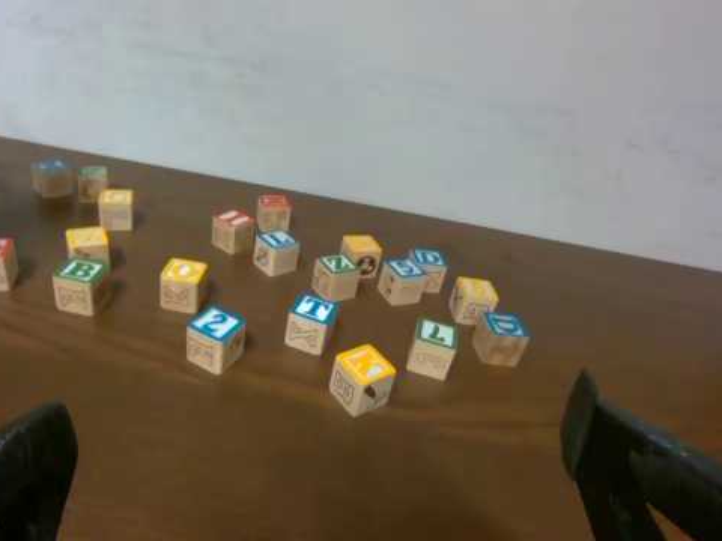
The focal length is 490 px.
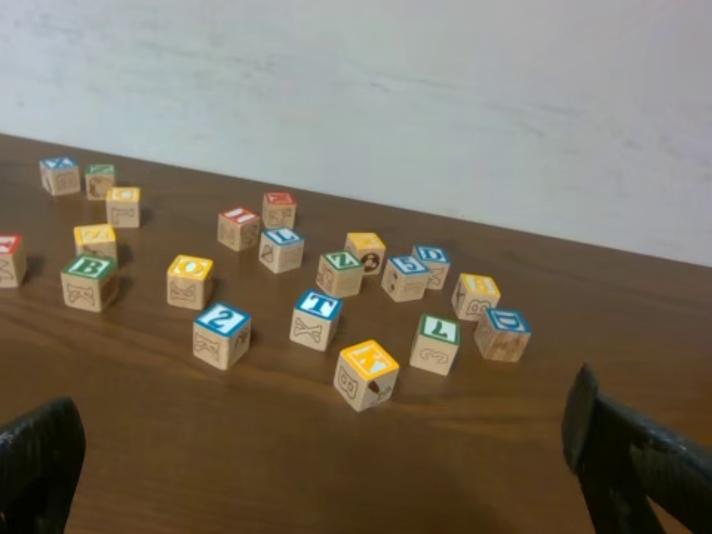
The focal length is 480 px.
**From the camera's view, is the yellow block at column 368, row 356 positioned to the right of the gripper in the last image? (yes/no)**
Yes.

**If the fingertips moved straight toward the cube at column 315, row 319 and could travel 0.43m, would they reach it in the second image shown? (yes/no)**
Yes.

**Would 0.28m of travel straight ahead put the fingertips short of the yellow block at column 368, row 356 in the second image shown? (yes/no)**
No.

